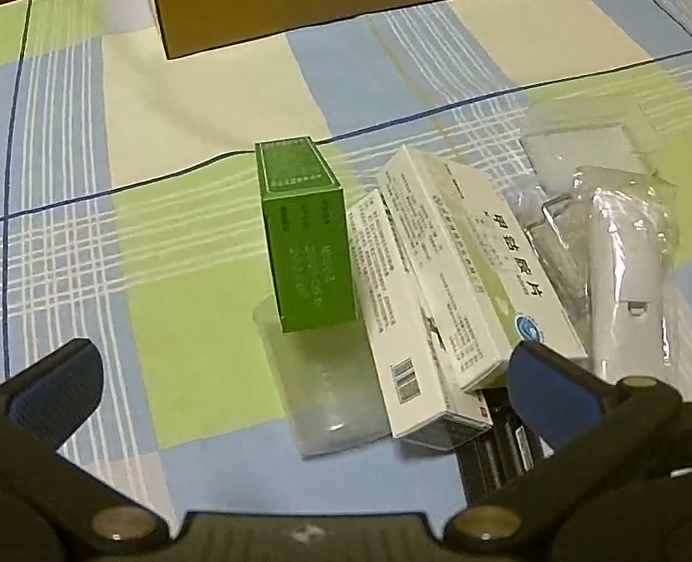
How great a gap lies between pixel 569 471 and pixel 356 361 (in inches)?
8.21

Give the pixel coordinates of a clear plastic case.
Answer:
[580, 146]

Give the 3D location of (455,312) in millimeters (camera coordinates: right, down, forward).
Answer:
(46, 14, 259)

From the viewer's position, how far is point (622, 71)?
44.1 centimetres

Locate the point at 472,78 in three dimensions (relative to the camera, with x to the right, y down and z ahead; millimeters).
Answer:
(94, -145, 429)

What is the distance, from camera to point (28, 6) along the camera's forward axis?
47.3 cm

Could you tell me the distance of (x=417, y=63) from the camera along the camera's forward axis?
1.430ft

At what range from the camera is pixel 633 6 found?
1.639 ft

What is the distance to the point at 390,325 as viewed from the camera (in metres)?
0.27

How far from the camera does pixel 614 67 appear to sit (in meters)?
0.45

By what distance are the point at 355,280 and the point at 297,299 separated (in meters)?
0.06

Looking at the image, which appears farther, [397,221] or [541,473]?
[397,221]

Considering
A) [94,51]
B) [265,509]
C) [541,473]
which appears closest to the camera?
[541,473]

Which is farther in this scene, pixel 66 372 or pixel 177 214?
pixel 177 214

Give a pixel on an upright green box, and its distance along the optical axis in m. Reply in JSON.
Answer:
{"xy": [306, 238], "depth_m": 0.228}

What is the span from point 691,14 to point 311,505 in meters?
0.55

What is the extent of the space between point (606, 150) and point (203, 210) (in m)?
0.27

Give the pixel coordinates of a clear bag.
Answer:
(630, 271)

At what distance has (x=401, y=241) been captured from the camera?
288 mm

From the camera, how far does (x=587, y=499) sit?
0.07 meters
